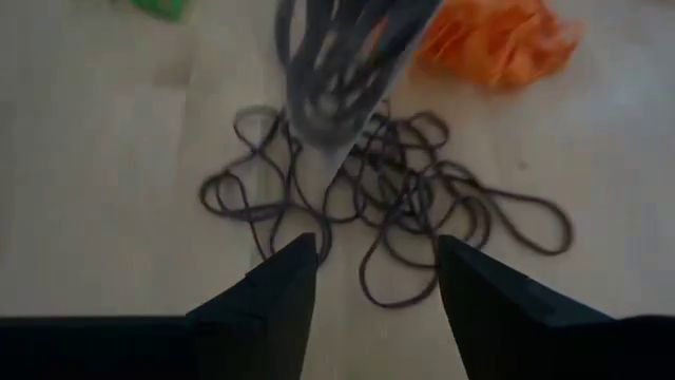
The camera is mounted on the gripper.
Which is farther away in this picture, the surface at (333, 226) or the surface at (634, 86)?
The surface at (634, 86).
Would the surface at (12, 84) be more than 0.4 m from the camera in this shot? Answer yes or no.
No.
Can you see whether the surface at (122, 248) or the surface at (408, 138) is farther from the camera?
The surface at (408, 138).
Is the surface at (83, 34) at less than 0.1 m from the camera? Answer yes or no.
No.
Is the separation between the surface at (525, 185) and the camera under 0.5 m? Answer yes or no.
Yes.
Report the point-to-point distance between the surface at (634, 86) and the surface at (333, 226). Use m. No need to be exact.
0.22 m.
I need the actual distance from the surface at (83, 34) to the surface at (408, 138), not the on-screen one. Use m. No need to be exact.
0.20 m.
